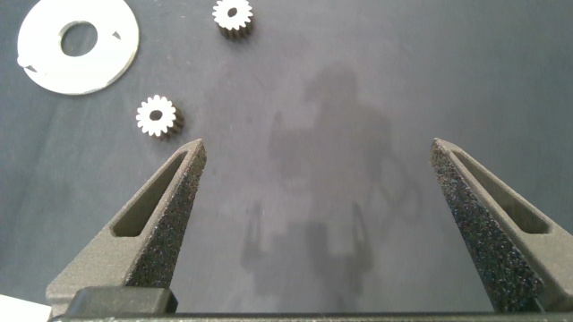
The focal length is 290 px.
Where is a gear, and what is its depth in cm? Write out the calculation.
Location: (234, 14)
Opposite edges: (214, 19), (252, 19)
Span in pixels = 252 - 214 = 38 px
Actual span: about 4.3 cm
Depth = focal length * actual span / span in pixels = 290 * 4.3 / 38 = 32.8 cm
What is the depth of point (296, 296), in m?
0.290
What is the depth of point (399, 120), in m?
0.323
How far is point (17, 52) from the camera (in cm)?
34.7
